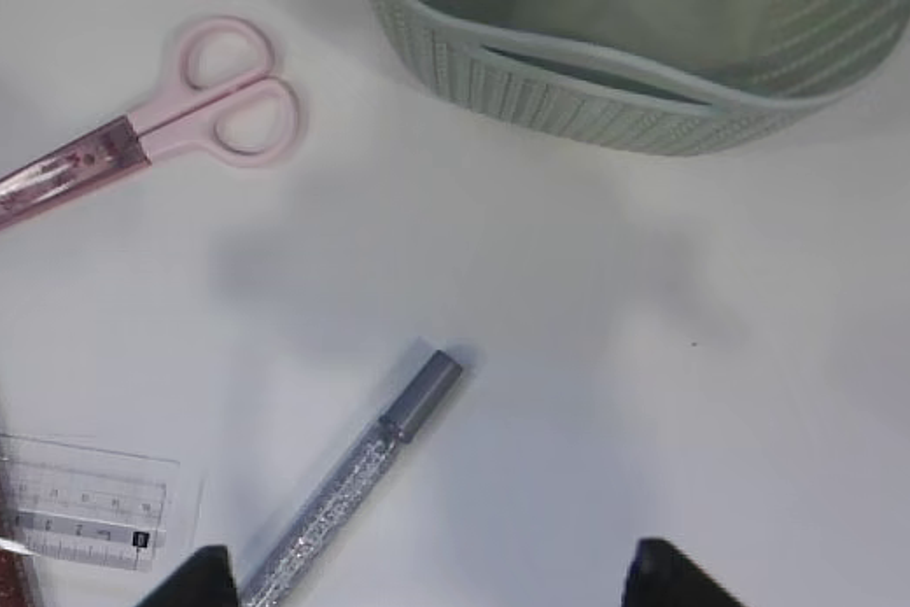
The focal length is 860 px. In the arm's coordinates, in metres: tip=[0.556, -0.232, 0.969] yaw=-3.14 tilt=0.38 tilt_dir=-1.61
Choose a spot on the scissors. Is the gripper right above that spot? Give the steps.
Scissors: at (181, 121)
Where the gripper would land: (408, 442)
Offset right in the picture: about -0.078 m
Offset up in the picture: about 0.109 m
Picture right, in the arm's axes = (cos(yaw), sin(yaw)) = (cos(-3.14), sin(-3.14)) = (-1.000, -0.002)
Picture up, in the arm's axes = (-sin(yaw), cos(yaw)) = (0.002, -1.000)
Move = offset right * picture right + offset up * picture up = -0.078 * (-1.000, -0.002) + 0.109 * (0.002, -1.000) = (0.078, -0.109) m
New position = tip + move = (0.556, -0.232) + (0.078, -0.109) = (0.634, -0.341) m
Distance to move = sqrt(0.078^2 + (-0.109)^2) = 0.134 m
Lined up (within 0.02 m)? 0.134 >= 0.02, so no
